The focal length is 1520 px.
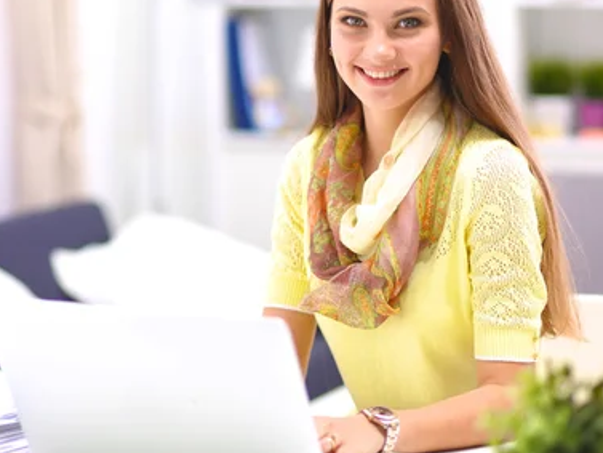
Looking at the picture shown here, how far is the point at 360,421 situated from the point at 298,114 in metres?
3.47

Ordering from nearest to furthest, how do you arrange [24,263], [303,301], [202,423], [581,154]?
[202,423] < [303,301] < [24,263] < [581,154]

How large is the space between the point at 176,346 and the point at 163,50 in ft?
12.3

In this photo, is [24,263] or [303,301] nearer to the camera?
[303,301]

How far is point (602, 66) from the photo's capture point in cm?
474

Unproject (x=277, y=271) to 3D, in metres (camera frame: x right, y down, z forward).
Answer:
(-0.03, 0.06, 2.05)

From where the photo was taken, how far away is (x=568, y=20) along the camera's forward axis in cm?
485

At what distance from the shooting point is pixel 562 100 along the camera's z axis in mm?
4679

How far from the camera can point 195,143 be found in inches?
200

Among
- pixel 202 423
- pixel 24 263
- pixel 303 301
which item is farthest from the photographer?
pixel 24 263

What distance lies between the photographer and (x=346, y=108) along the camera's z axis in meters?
2.04

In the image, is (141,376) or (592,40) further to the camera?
(592,40)

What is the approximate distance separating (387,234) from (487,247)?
12 cm

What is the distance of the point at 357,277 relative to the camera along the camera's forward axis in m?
1.86

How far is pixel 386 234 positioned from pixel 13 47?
274cm

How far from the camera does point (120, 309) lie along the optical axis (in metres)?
1.43

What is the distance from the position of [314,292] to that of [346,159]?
0.62 ft

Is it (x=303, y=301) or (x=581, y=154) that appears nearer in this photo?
(x=303, y=301)

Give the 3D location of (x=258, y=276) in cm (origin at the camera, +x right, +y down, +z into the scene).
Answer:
(-11, 13, 392)

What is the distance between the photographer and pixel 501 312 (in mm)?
1780

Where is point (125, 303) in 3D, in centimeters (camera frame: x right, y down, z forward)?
(-44, 19, 377)

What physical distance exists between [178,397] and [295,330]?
59 centimetres

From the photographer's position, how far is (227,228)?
4.95m
